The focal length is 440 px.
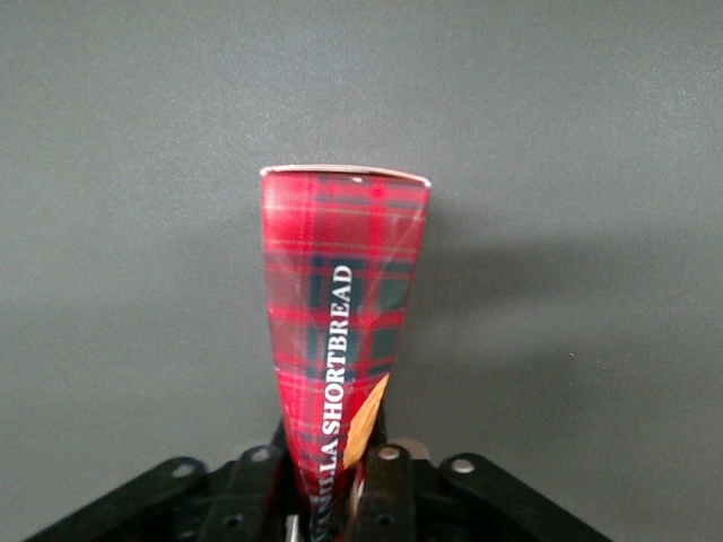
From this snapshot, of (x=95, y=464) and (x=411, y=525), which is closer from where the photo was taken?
(x=411, y=525)

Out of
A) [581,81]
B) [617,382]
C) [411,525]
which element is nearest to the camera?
[411,525]

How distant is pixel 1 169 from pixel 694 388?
329mm

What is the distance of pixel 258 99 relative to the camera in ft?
0.612

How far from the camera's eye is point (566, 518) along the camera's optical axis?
90 mm

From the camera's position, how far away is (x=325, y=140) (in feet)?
0.617

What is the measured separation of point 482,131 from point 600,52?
5.5cm

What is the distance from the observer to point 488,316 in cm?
19.8

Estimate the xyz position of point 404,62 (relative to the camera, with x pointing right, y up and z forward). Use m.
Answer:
(0.017, 0.089, 0.181)

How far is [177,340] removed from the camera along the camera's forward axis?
0.207 meters

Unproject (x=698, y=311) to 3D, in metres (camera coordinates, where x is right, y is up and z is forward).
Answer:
(0.147, -0.015, 0.192)

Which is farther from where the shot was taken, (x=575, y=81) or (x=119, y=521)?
(x=575, y=81)

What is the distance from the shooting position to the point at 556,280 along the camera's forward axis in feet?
0.635

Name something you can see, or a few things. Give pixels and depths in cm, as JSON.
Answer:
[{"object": "box", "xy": [339, 316], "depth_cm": 10.7}]

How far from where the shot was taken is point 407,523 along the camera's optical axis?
8.4cm

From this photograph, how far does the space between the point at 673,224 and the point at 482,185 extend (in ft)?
0.274

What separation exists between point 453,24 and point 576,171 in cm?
8.0

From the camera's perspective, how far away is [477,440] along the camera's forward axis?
0.208 metres
